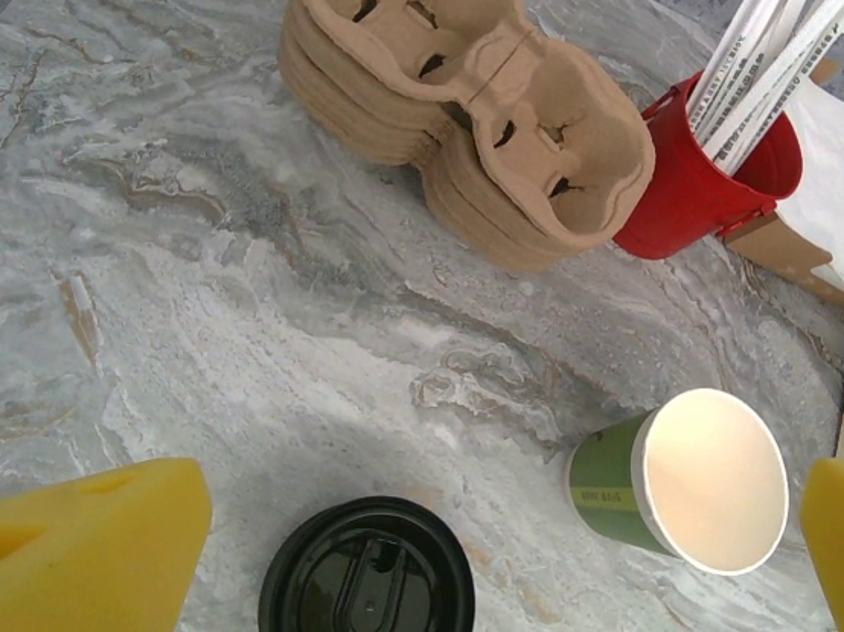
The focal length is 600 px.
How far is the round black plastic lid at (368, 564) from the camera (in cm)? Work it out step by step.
Physical span ≈ 9.3 cm
Edges: (270, 564), (468, 564)
Apparent span = 468 − 270 = 198 px
Depth = focal length × physical span / apparent span = 600 × 9.3 / 198 = 28.2 cm
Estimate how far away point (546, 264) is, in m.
0.36
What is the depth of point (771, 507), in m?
0.31
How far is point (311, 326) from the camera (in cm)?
35.5
